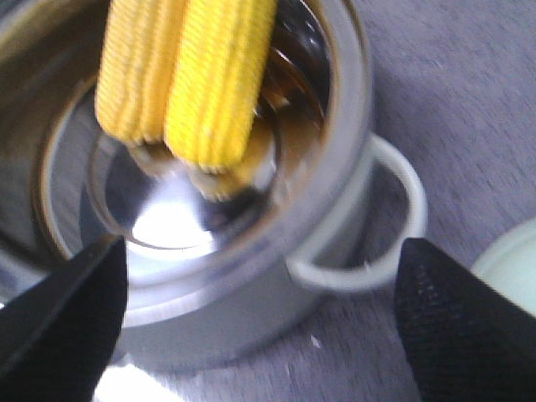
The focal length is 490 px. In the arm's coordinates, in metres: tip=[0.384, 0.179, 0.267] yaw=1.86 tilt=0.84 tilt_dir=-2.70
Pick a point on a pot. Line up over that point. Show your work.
Pot: pixel (236, 252)
Spot straight below the gripper: (314, 348)
Gap right in the picture ≈ -0.023 m
Gap up in the picture ≈ 0.027 m
Picture right, in the arm's axes = (cos(yaw), sin(yaw)) = (cos(1.86), sin(1.86)) = (-0.285, 0.958)
Picture up, in the arm's axes = (-sin(yaw), cos(yaw)) = (-0.958, -0.285)
Move = gap right × picture right + gap up × picture up = -0.023 × (-0.285, 0.958) + 0.027 × (-0.958, -0.285) = (-0.019, -0.030) m
Goal = tip + move = (0.384, 0.179) + (-0.019, -0.030) = (0.365, 0.149) m
Distance to move = √((-0.019)² + (-0.030)²) = 0.036 m
Lined up before moving (within 0.02 m)? 0.036 ≥ 0.02, so no
